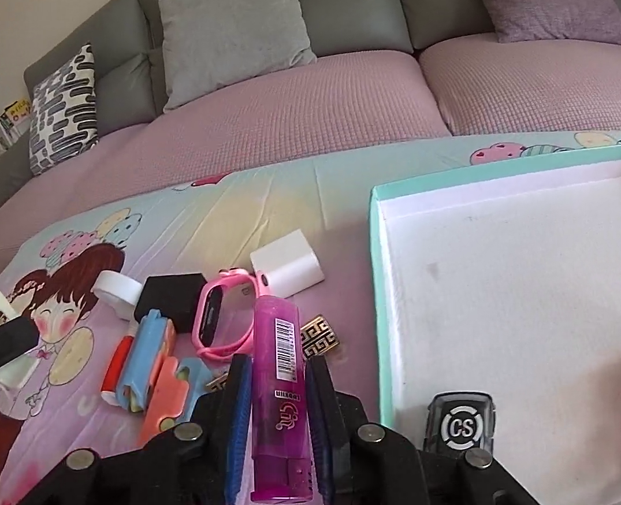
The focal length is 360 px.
Question: From where the camera is, is point (49,177) the more distant one compared to point (509,223)?
Answer: Yes.

Question: Work out how far point (182,177) is from point (509,223). Answer in a sentence.
Answer: A string stretched from point (182,177) to point (509,223) would measure 42.9 centimetres.

Question: Distance of point (88,28) from the lens? Answer in a sentence.
Answer: From the lens, point (88,28) is about 91.3 centimetres away.

Question: Point (513,397) and point (531,301): how much farther off is the second one? Answer in a sentence.
Answer: Seen from the camera, point (531,301) lies further off than point (513,397) by about 3.2 centimetres.

Question: Looking at this photo, what's the depth of point (149,97)? Answer in a sentence.
Answer: Point (149,97) appears at a camera distance of 99.2 centimetres.

Question: How far off is point (182,177) from whoever took this picture? Answer in a sentence.
Answer: Point (182,177) lies at roughly 48.8 centimetres from the camera.

Question: What's the distance between point (513,397) and point (88,28)? Answer in a sentence.
Answer: As the crow flies, point (513,397) to point (88,28) is 147.3 centimetres.

